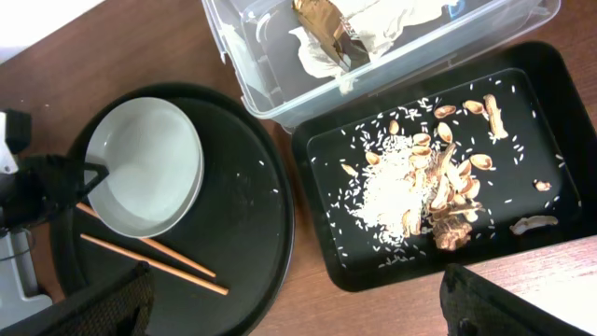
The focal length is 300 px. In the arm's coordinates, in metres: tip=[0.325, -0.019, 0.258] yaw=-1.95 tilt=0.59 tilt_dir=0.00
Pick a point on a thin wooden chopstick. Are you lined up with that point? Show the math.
Thin wooden chopstick: pixel (104, 244)
Where the gripper would land: (351, 223)
Gap right in the image ~ -0.345 m
Gap up in the image ~ -0.039 m
Image right, in the arm's axes = (cos(yaw), sin(yaw)) = (cos(-1.95), sin(-1.95)) = (-0.370, -0.929)
Image up, in the arm's axes = (-sin(yaw), cos(yaw)) = (0.929, -0.370)
Move = gap right * image right + gap up * image up = -0.345 * (-0.370, -0.929) + (-0.039) * (0.929, -0.370) = (0.091, 0.335) m
New position = tip + move = (0.325, -0.019) + (0.091, 0.335) = (0.416, 0.316) m
Distance to move = sqrt(0.091**2 + 0.335**2) = 0.347 m
Lined up (within 0.02 m)? 0.347 >= 0.02, so no
